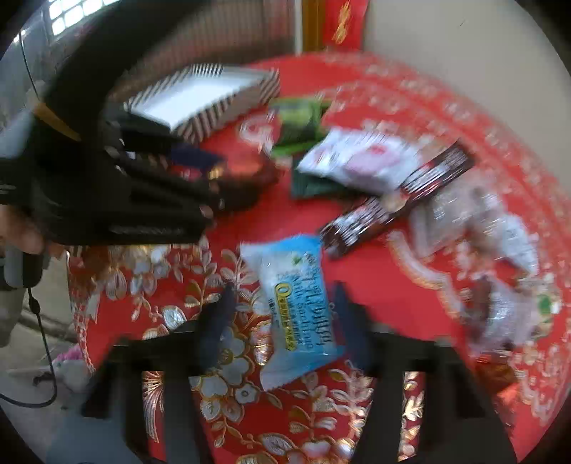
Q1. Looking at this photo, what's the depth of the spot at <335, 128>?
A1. about 221 mm

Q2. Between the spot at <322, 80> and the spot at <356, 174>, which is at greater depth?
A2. the spot at <322, 80>

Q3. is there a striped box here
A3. yep

